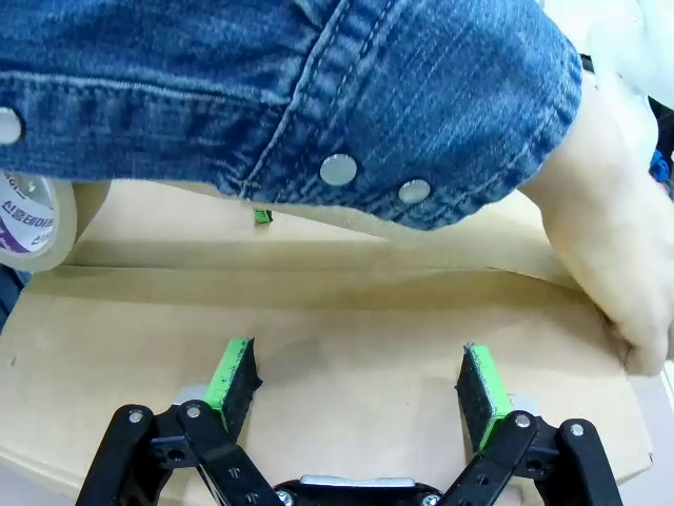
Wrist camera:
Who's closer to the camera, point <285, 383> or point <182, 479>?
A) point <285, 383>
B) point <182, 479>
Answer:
B
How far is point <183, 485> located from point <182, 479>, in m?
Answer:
0.002 m
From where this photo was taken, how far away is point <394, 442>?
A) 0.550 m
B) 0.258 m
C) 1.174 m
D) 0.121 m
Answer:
D
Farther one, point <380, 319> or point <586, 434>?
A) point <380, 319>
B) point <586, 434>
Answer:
A
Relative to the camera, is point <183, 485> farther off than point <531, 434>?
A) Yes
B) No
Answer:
A
